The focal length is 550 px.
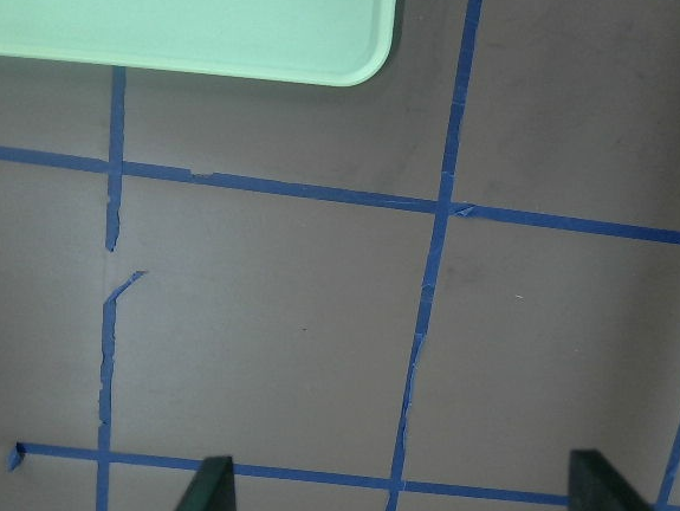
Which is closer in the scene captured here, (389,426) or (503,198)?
(503,198)

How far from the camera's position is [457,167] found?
0.405 meters

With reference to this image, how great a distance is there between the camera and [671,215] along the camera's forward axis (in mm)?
413

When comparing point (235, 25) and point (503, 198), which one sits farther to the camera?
point (503, 198)

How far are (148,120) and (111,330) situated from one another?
16.3 centimetres

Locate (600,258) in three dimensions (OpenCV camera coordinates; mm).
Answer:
(202, 2, 419)

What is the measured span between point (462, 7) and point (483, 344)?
0.251 meters

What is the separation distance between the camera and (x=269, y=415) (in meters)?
0.445

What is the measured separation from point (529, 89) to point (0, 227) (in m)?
0.400

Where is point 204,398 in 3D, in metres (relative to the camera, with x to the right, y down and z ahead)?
(-0.109, 0.115, 0.442)

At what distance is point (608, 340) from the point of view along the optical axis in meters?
0.433

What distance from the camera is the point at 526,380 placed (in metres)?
0.440

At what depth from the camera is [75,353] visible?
433 millimetres

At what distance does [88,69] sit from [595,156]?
1.213 feet

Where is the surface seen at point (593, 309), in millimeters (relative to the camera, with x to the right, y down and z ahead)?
(200, 43, 428)

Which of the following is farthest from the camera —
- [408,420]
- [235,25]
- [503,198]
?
[408,420]

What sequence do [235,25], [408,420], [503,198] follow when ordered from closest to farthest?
[235,25] → [503,198] → [408,420]

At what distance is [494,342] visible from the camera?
43.3 centimetres

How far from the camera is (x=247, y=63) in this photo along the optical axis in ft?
1.271

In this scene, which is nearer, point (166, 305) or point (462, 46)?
point (462, 46)

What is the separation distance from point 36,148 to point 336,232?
22.4 centimetres

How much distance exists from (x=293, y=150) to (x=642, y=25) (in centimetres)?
26.4

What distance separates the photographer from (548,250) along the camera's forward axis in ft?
1.371
